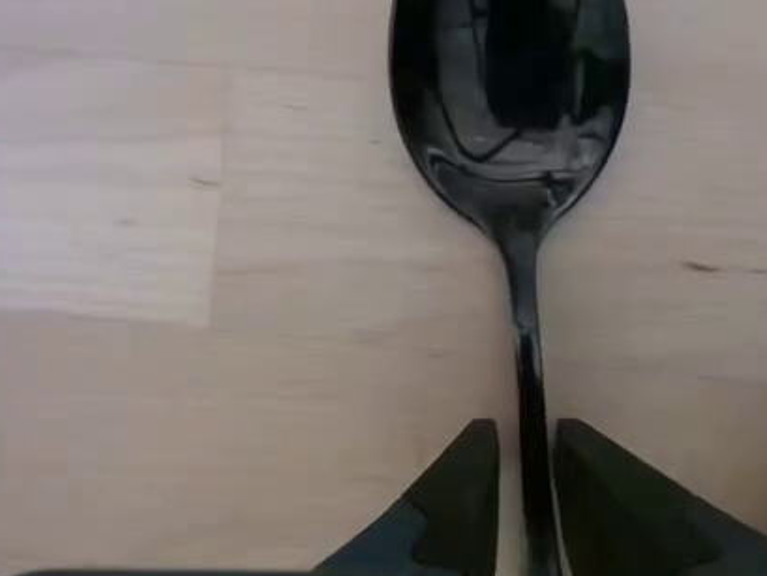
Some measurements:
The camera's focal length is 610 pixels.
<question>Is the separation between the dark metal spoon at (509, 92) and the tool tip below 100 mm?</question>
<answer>Yes.</answer>
